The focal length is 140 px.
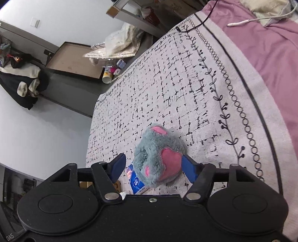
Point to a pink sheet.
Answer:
[269,55]

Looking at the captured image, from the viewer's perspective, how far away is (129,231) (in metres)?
0.04

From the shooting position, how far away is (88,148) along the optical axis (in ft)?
1.87

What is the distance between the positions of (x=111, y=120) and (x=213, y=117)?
15.10 inches

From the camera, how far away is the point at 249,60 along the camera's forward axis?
7.29 inches

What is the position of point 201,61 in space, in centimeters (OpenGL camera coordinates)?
(10.2, 13.0, -26.4)

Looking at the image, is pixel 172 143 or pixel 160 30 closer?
pixel 172 143

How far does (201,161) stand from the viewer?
0.633 ft

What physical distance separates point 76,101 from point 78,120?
23.9 cm

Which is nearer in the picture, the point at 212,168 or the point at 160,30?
the point at 212,168

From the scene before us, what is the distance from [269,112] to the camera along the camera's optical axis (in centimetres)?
14.4

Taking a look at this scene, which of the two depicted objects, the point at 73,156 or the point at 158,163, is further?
the point at 73,156

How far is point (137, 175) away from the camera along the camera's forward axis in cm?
20.9

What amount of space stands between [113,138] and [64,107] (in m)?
1.37

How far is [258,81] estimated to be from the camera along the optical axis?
164mm

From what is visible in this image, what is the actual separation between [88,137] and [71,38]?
1.12m

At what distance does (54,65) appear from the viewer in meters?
0.66

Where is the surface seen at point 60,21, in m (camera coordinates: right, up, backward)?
(-0.656, 0.719, -0.614)
